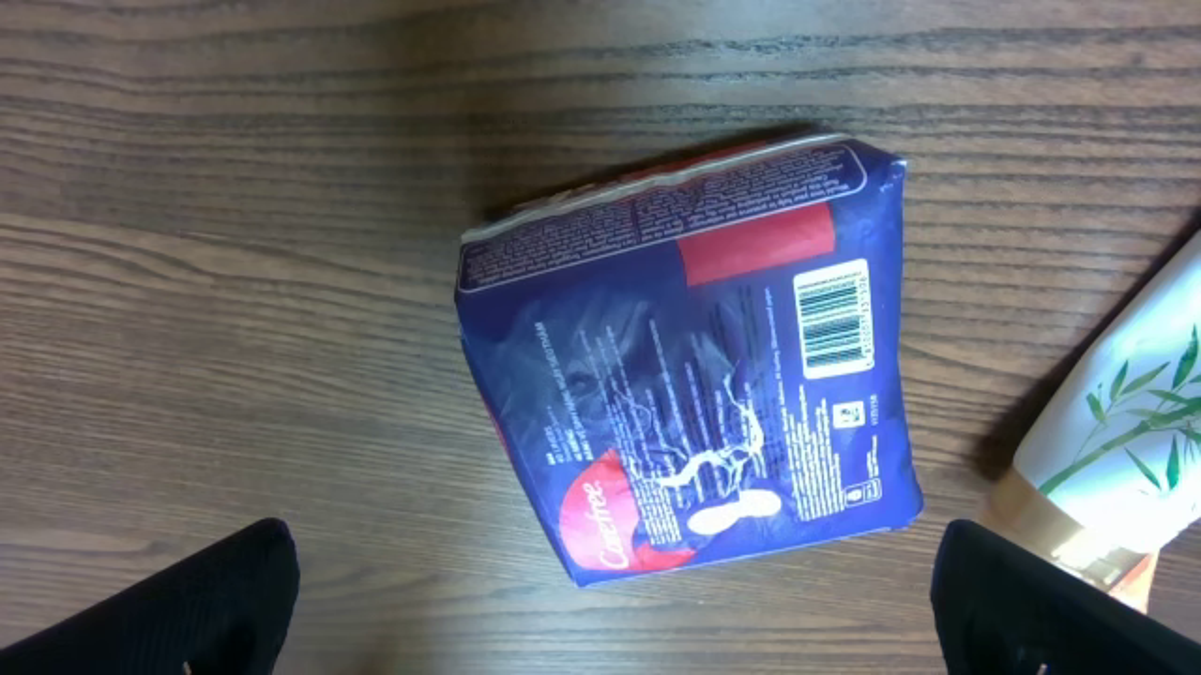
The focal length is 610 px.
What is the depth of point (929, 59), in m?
0.178
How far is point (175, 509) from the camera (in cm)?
27.8
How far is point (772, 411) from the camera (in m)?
0.174
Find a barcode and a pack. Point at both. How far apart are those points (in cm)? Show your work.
Barcode: pixel (832, 289), depth ≈ 15.4 cm
Pack: pixel (678, 297), depth ≈ 15.4 cm
Offset in the image plane ≈ 3.9 cm
Depth offset = 15.4 − 15.4 = 0.0 cm
Total distance = √(offset in the image plane² + depth offset²) = √(3.9² + 0.0²) = 3.9 cm
